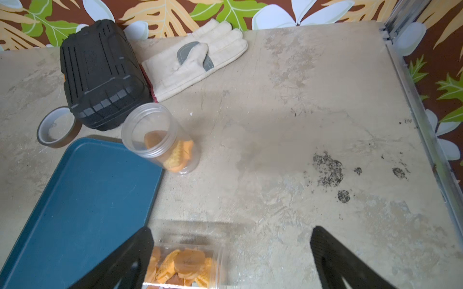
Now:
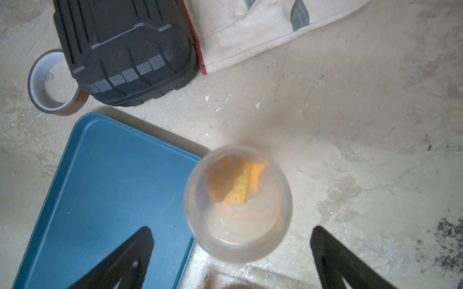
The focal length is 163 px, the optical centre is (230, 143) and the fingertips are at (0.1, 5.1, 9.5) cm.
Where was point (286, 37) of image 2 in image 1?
[203, 75]
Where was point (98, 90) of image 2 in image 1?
[85, 115]
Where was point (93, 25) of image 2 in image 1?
[86, 83]
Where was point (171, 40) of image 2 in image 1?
[130, 82]
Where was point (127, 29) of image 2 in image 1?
[105, 81]
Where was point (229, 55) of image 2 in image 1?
[170, 89]
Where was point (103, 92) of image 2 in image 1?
[89, 116]
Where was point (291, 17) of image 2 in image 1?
[203, 65]
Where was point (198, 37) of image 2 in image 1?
[152, 84]
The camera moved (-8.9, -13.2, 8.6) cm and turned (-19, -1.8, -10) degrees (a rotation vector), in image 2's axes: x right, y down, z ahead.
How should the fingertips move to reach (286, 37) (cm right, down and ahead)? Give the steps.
Same point in image 1: (203, 75)
Lens distortion: small
Corrected for the turn = (203, 75) rotated by (19, 1.8, 10) degrees = (223, -6)
Parallax in x = 223 - 286 = -63 px
Pixels from centre = 223 - 230 = -7 px
Depth = (focal length * move right - pixels from centre * move ahead) / parallax = (163 * (-8.9) - (-7) * 8.6) / (-63) = (-1450.7 - (-60.2)) / (-63) = -1390.5 / (-63) = 22.1 cm
Right of the camera: about 7.6 cm
Down from the camera: about -13.5 cm
Offset = (right, down, depth) - fingertips = (7.6, -13.5, 22.1) - (0.1, 5.1, 9.5) = (7.5, -18.6, 12.6) cm
Between the fingers? no
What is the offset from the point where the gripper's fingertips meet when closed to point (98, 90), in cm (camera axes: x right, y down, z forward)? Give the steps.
Same point in image 1: (85, 115)
Lens distortion: small
Corrected for the turn = (85, 115) rotated by (19, 1.8, 10) degrees = (86, 26)
Parallax in y = 26 - 90 = -64 px
Pixels from centre = 26 - 143 = -117 px
Depth = (focal length * move down - pixels from centre * move ahead) / parallax = (163 * (-13.2) - (-117) * 8.6) / (-64) = (-2151.6 - (-1006.2)) / (-64) = -1145.4 / (-64) = 17.9 cm
Right of the camera: about -14.6 cm
Down from the camera: about -5.4 cm
Offset = (right, down, depth) - fingertips = (-14.6, -5.4, 17.9) - (0.1, 5.1, 9.5) = (-14.7, -10.5, 8.4) cm
Between the fingers? no
